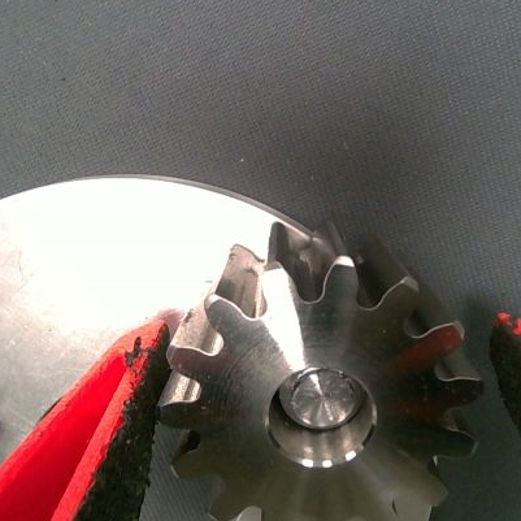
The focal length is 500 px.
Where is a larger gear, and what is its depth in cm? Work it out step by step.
Position in the image: (256, 376)
Opposite edges: (173, 370), (479, 379)
Span in pixels = √((479 - 173)² + (379 - 370)²) = 306 px
Real span ≈ 4.8 cm
Distance = focal length · real span / span in pixels = 500 · 4.8 / 306 = 7.8 cm
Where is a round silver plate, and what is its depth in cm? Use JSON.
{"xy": [64, 277], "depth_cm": 9.9}
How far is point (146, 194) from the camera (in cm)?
9.6
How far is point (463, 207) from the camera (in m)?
0.107
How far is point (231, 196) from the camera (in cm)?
9.8
